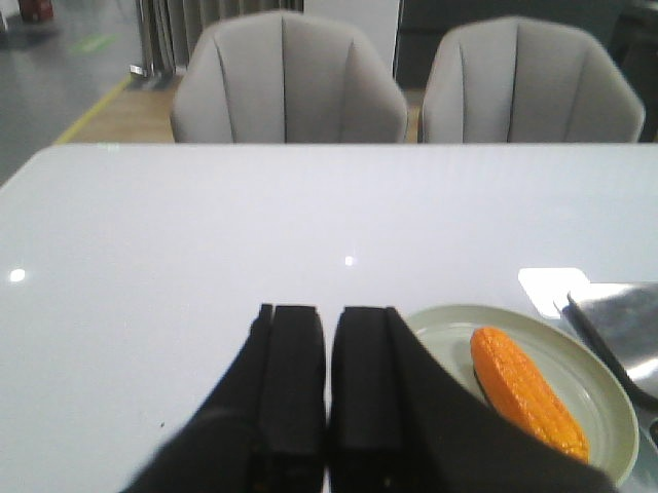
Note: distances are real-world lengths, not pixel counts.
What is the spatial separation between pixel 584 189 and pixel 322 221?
0.41 meters

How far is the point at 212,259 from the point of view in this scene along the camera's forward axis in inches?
22.83

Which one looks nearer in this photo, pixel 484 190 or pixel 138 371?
pixel 138 371

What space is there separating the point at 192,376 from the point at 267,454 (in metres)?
0.39

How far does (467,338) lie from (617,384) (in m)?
0.12

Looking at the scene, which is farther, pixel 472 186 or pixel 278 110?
pixel 278 110

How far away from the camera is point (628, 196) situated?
74.4 cm

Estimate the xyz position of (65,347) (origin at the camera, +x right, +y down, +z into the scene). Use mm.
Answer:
(-239, 112, 459)

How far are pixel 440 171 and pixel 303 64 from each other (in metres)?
0.46

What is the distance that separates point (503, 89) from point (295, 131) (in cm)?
48.9

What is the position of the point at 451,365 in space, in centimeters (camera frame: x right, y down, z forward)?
(10.7, 12.5, 44.5)

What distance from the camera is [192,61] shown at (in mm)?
1032

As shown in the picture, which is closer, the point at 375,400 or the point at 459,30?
the point at 375,400

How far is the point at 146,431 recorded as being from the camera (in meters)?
0.39

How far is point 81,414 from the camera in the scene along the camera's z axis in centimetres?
40.0

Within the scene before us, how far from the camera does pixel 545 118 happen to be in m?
1.17

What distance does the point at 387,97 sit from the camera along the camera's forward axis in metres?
1.06

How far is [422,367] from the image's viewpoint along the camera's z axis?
0.09 m

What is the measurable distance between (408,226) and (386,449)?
58.8cm

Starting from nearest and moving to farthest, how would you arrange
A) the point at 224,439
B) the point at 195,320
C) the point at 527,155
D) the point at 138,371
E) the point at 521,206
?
the point at 224,439 < the point at 138,371 < the point at 195,320 < the point at 521,206 < the point at 527,155

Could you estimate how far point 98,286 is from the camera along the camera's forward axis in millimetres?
533

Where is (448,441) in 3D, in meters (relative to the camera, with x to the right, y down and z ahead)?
(0.016, 0.029, 0.067)

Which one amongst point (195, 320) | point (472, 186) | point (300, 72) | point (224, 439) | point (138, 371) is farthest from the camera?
point (300, 72)
